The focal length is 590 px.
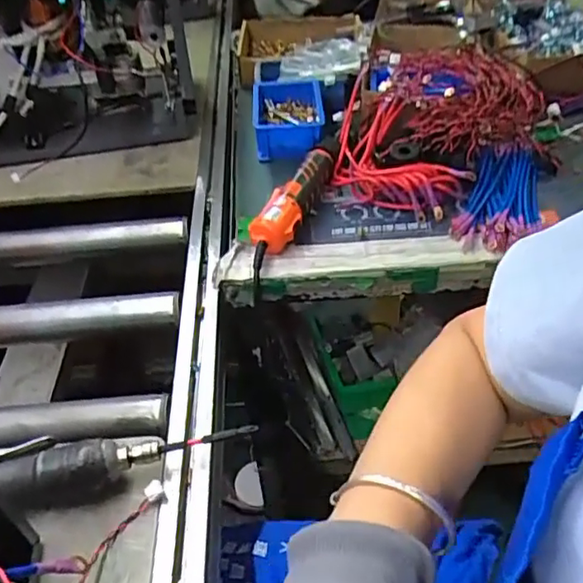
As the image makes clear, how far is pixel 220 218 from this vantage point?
75.0cm

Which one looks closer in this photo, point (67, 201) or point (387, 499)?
point (387, 499)

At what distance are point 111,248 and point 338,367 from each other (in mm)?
396

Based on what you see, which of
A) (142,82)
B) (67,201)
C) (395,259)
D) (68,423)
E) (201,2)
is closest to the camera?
(68,423)

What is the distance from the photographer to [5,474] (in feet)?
1.54

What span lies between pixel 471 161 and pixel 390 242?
15.9cm

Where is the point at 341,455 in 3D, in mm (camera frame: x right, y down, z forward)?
(78, 257, 922)

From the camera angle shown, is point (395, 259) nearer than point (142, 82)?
Yes

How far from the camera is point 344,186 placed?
0.75 metres

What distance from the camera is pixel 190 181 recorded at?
2.812 ft

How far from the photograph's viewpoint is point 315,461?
0.91 meters

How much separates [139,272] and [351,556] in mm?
742

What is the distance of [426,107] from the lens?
75.6 centimetres

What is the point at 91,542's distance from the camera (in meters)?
0.46

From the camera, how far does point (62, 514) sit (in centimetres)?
48.3

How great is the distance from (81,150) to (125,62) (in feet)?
0.57

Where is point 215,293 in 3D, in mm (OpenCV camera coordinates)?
(-86, 2, 661)

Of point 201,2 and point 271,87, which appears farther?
point 201,2

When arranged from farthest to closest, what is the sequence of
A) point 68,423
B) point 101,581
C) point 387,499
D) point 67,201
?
point 67,201
point 68,423
point 101,581
point 387,499

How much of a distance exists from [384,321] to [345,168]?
0.33m

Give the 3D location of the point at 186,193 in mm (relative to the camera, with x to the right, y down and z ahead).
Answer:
(-152, -141, 850)

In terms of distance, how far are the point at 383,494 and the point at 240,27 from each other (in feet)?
3.70

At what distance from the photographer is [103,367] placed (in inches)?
55.16
